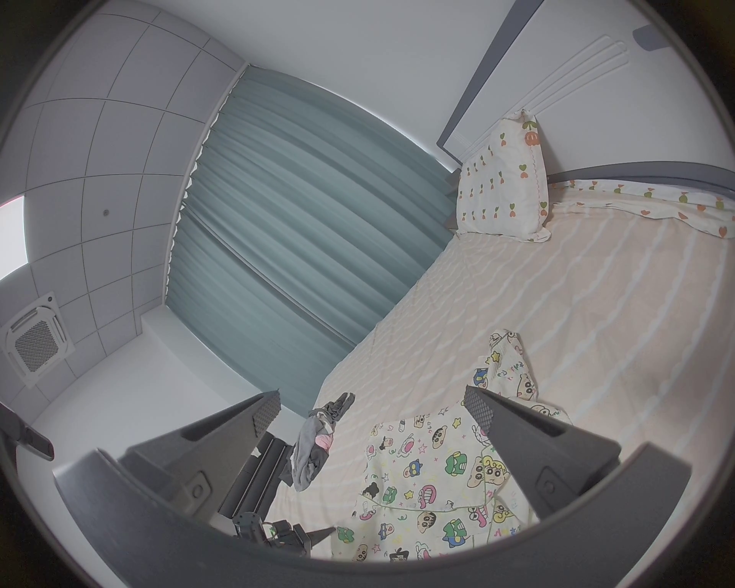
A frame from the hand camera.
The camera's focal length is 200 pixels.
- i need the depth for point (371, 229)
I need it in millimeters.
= 1496
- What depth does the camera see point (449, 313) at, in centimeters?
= 67.6
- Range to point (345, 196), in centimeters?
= 143.5
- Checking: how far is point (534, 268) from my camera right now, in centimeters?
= 41.7
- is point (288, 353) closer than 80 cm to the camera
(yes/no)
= No
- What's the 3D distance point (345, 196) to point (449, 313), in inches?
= 47.8
